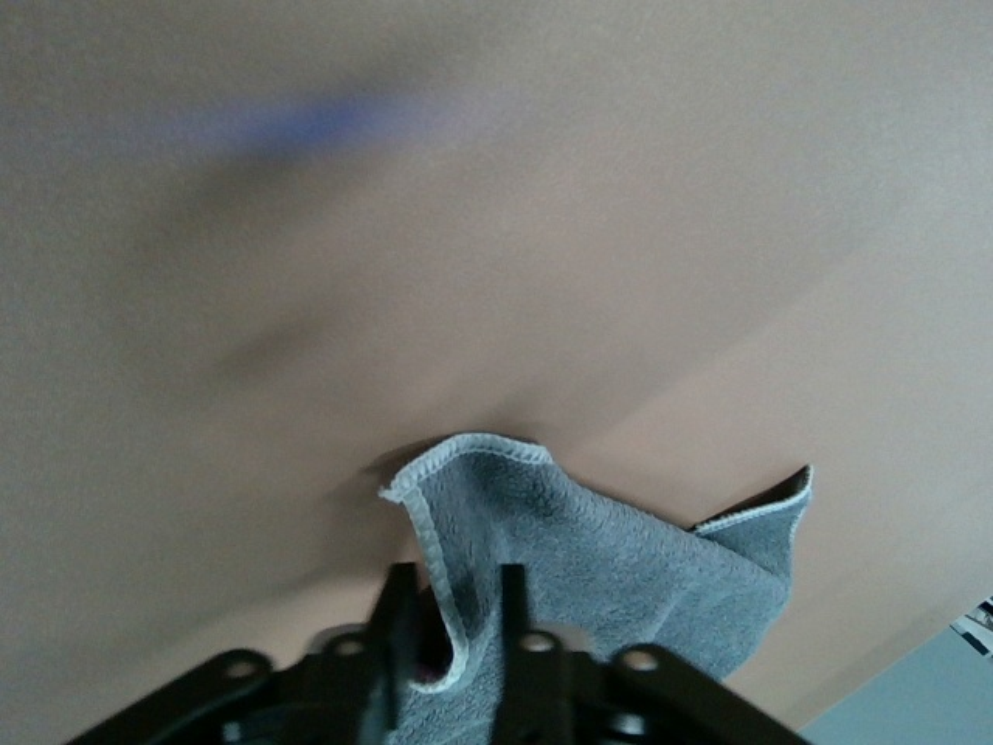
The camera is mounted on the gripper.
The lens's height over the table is 11.0 cm.
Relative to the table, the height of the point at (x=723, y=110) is 0.0 cm.
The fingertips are 2.2 cm off the table.
